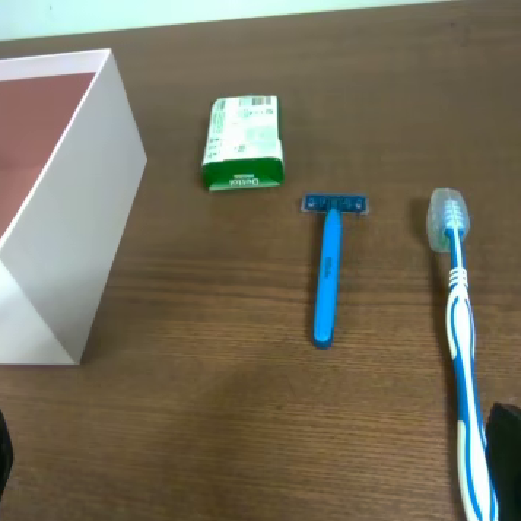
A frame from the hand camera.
Q: Sighting down the gripper, is the razor at pixel (327, 278) within 3 centimeters of that line?
A: Yes
B: No
A: B
Q: distance gripper fingertips→the toothbrush at pixel (460, 350)?
A: 8 centimeters
B: 4 centimeters
C: 17 centimeters
D: 35 centimeters
A: C
Q: How far must you still advance to be level with the razor at pixel (327, 278)?
A: 5 centimeters
B: 16 centimeters
C: 30 centimeters
D: 9 centimeters
A: B
